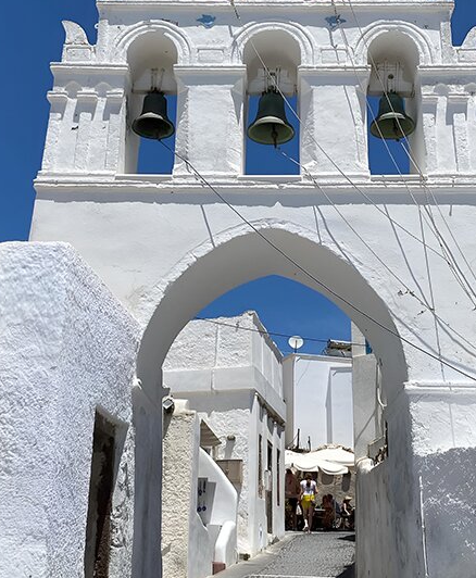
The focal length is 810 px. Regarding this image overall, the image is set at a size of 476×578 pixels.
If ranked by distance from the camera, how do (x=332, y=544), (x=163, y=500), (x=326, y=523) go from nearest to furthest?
(x=163, y=500) < (x=332, y=544) < (x=326, y=523)

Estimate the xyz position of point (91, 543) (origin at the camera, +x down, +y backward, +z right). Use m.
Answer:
(1.89, -6.18, -1.09)

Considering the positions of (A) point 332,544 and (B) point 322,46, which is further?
(A) point 332,544

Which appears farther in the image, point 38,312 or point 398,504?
point 398,504

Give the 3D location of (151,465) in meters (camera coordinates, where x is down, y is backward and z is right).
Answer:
(1.68, -7.86, -0.82)

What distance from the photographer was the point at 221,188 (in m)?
7.33

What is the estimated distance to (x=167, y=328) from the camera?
26.1 ft

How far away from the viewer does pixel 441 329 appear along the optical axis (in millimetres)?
6824

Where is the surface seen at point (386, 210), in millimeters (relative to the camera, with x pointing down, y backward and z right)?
(-711, -7226, 1338)

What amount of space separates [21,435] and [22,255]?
1.09 meters

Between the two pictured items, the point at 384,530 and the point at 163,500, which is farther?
the point at 163,500

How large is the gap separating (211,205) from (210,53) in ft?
5.69

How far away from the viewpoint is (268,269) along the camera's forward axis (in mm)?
8217

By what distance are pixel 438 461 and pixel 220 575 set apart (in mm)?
8565

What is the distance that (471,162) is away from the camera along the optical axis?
24.2 feet

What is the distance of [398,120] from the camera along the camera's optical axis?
7.81 meters

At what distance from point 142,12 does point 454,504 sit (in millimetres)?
5528

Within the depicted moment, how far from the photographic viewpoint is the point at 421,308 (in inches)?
272

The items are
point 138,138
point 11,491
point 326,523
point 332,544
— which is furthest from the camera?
point 326,523

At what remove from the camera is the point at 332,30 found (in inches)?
315

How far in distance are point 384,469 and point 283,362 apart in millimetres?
18785

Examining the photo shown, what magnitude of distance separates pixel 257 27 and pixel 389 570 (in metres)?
5.62

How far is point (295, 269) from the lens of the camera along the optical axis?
26.2 feet
